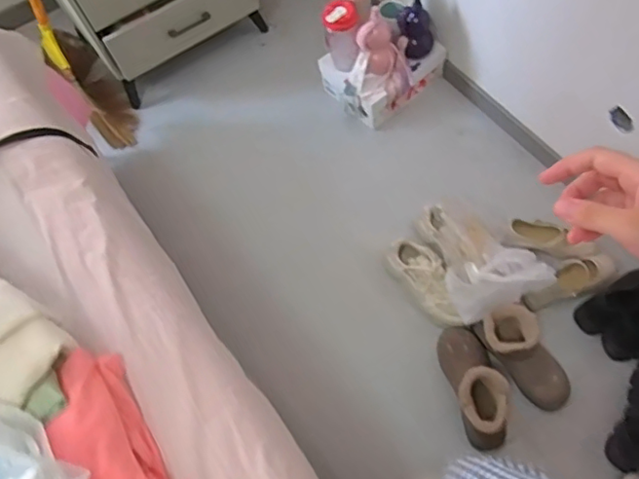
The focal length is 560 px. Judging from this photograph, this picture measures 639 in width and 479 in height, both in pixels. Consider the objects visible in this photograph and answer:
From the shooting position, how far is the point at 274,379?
1621mm

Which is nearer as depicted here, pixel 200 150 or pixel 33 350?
pixel 33 350

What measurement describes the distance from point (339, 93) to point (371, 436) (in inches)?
36.88

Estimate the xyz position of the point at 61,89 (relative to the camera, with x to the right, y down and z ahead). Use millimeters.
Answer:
(-675, -398, 1571)

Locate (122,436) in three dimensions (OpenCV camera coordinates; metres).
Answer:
(-0.247, 0.250, 0.749)

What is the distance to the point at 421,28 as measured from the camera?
4.829 ft

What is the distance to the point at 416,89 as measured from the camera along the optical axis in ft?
5.192

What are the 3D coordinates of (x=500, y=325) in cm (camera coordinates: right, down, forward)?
(41.9, 20.0, 127.4)

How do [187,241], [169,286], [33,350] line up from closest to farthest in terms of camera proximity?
[33,350] < [169,286] < [187,241]

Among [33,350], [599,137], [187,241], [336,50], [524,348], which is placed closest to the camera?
[33,350]

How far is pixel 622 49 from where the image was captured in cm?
110.2

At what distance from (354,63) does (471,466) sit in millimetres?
1089

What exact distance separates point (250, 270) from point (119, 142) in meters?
0.514

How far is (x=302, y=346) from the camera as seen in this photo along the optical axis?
1.642 meters

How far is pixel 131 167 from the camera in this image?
1.647 m

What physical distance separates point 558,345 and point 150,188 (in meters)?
1.179

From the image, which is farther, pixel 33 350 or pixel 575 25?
pixel 575 25

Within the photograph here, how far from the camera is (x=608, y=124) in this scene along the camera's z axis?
48.43 inches

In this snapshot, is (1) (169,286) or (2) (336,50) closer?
(1) (169,286)

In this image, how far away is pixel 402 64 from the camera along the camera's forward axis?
1.500 m

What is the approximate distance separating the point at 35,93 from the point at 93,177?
27.0 cm

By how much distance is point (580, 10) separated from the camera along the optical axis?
114.6 centimetres

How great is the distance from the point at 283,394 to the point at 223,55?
103.4cm
